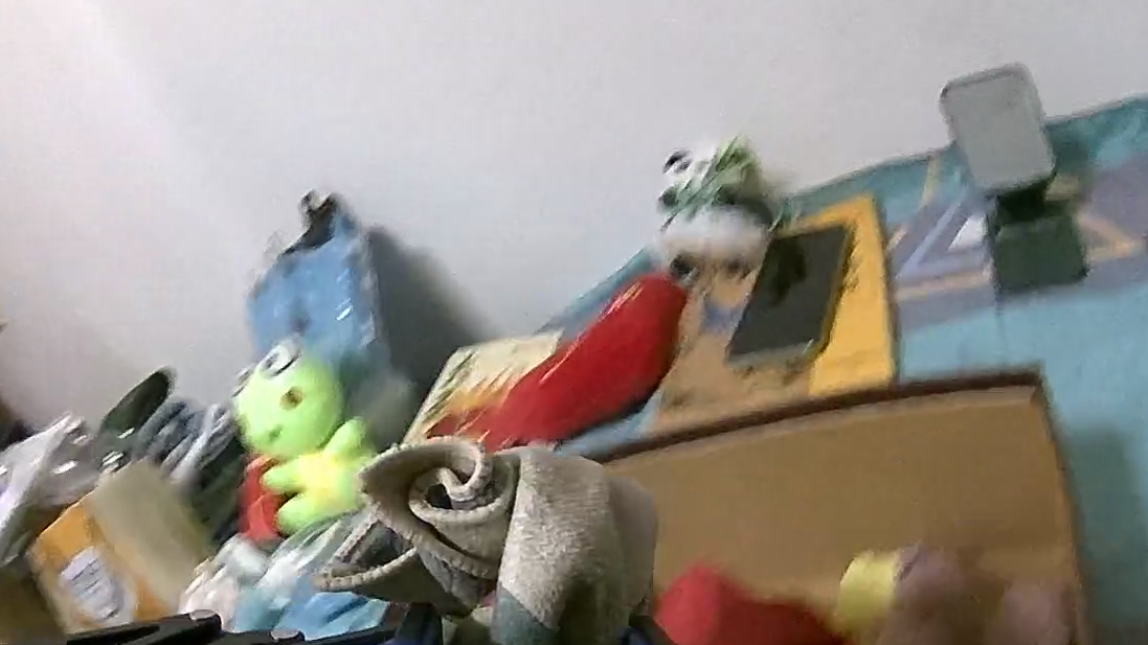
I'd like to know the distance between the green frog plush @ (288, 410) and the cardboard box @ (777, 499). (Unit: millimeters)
It comes to 500 millimeters.

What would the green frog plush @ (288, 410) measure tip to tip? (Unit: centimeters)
It's about 17.6 centimeters long.

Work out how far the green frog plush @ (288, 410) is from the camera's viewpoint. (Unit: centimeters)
The camera is 71.8 centimeters from the green frog plush @ (288, 410).

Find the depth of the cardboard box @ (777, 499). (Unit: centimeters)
Somewhere near 36.8 centimeters.

